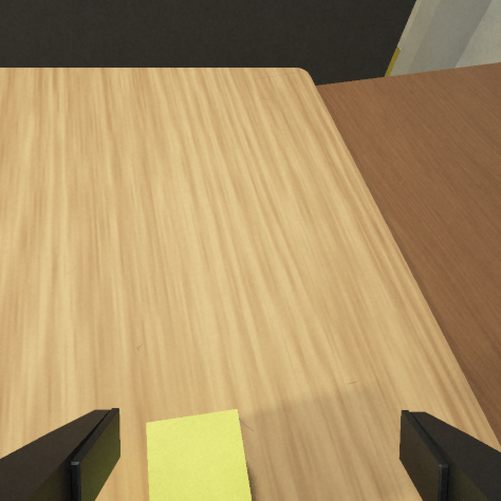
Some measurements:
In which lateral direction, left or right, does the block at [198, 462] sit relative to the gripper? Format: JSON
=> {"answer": "left"}
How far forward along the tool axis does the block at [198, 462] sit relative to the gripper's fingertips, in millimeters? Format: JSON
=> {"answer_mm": 32}
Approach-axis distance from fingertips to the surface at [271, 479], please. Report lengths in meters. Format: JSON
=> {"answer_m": 0.063}
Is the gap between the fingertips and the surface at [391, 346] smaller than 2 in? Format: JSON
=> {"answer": false}
